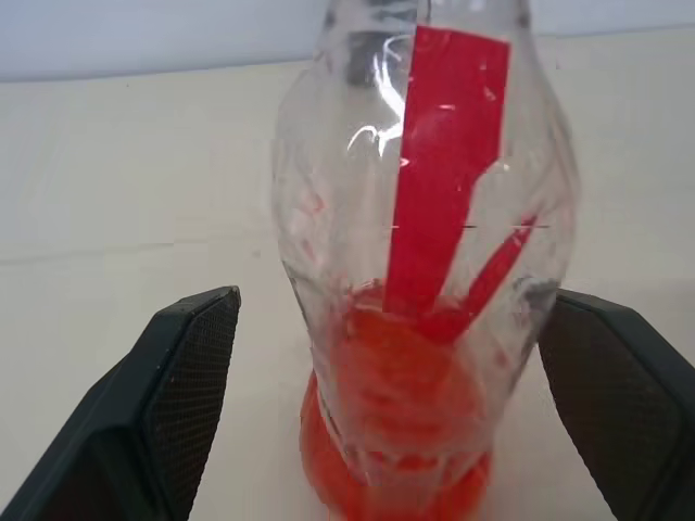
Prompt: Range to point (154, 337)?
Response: 2.8 inches

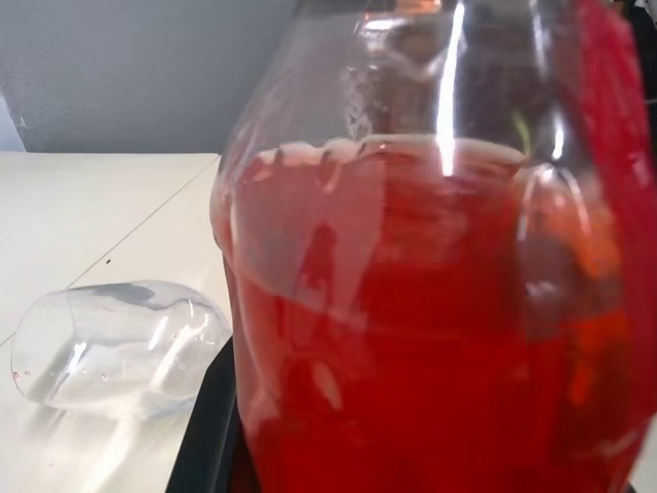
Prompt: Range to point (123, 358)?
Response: 9.0 inches

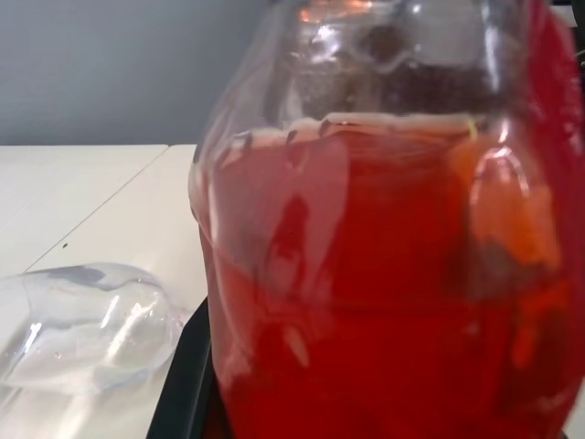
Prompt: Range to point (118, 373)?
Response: 8.1 inches

